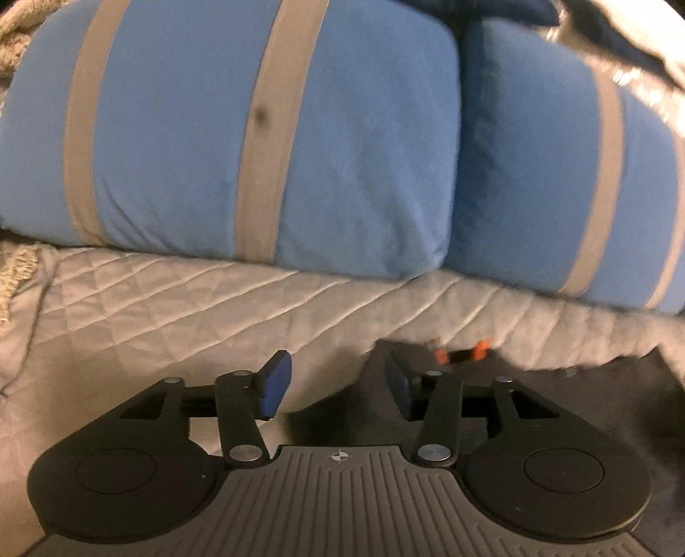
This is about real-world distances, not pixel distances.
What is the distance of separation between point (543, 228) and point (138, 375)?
407 mm

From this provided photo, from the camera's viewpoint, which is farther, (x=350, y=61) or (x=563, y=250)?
(x=563, y=250)

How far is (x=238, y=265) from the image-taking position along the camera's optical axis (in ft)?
1.029

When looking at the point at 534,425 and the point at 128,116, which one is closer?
the point at 534,425

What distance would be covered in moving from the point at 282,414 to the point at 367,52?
0.308 m

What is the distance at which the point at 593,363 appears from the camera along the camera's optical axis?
0.262 m

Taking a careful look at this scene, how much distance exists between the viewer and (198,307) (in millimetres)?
267

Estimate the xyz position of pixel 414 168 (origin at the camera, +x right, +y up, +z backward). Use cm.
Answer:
(6.8, 10.5, -26.5)

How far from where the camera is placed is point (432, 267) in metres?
0.313

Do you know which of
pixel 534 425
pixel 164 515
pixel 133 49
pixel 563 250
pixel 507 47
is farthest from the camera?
pixel 563 250

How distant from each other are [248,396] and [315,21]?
1.002 feet

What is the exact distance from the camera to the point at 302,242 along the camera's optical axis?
29.4cm

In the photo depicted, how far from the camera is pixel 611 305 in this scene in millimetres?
326

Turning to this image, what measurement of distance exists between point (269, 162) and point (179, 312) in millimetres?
154

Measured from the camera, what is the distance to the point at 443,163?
27.2 centimetres

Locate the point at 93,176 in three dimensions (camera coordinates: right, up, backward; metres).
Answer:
(-0.240, 0.107, -0.229)

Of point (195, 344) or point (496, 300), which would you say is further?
point (496, 300)

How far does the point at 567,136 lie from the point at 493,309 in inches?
8.24

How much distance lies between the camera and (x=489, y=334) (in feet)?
0.912

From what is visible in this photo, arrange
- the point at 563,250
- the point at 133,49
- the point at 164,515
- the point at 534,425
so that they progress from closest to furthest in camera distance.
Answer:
the point at 164,515 < the point at 534,425 < the point at 133,49 < the point at 563,250

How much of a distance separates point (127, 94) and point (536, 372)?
0.441 metres

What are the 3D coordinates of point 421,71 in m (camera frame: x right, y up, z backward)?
(0.078, 0.204, -0.245)

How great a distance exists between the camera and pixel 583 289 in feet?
1.042
